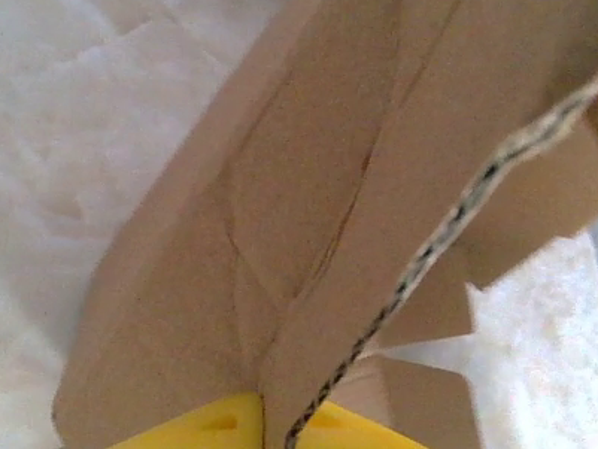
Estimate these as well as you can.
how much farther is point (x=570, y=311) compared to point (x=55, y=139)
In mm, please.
approx. 311 mm
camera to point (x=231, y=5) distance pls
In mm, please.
approx. 266 mm
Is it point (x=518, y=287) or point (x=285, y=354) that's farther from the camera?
point (x=518, y=287)
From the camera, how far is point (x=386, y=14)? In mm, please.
approx. 75 mm
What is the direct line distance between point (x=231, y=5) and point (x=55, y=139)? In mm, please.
approx. 120 mm
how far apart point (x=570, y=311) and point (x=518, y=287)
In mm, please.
approx. 97 mm
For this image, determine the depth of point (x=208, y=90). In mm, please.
approx. 240 mm
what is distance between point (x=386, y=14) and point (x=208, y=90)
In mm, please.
approx. 175 mm
